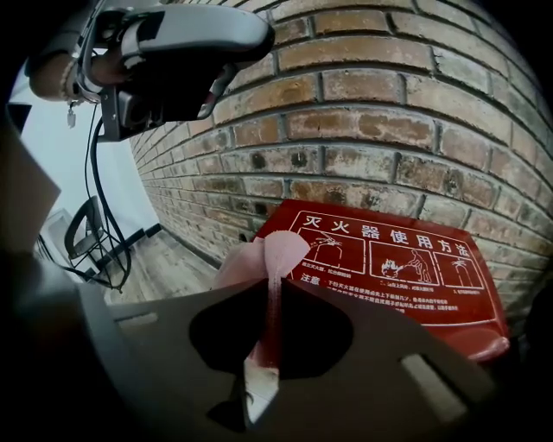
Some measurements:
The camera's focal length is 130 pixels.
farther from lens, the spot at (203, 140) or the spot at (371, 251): the spot at (203, 140)
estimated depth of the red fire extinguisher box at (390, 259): 4.4 inches
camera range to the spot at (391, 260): 4.3 inches
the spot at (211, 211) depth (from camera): 18.2 inches
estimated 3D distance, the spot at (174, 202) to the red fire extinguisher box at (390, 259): 34.9 inches
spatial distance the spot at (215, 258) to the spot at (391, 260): 32.1 inches
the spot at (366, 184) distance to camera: 7.4 inches
